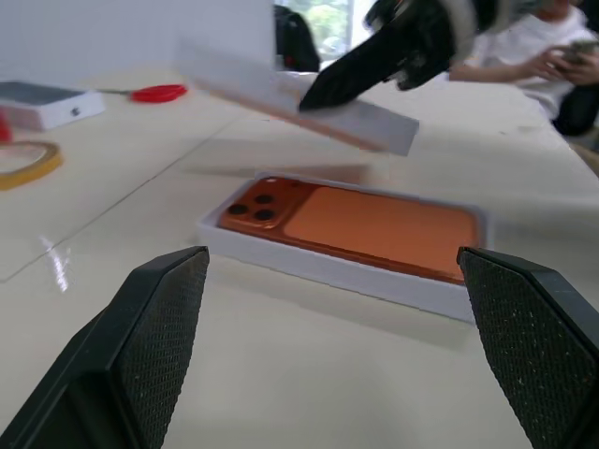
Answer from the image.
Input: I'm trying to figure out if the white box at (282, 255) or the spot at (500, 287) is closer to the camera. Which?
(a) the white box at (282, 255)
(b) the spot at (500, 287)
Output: b
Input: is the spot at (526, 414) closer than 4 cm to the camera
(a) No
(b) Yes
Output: a
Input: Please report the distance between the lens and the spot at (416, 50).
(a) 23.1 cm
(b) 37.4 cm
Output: a
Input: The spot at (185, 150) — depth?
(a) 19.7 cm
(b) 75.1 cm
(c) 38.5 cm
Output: c
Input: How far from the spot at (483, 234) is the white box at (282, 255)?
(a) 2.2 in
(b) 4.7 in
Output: b
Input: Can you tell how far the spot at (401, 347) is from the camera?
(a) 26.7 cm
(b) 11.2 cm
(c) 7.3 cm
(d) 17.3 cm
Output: d
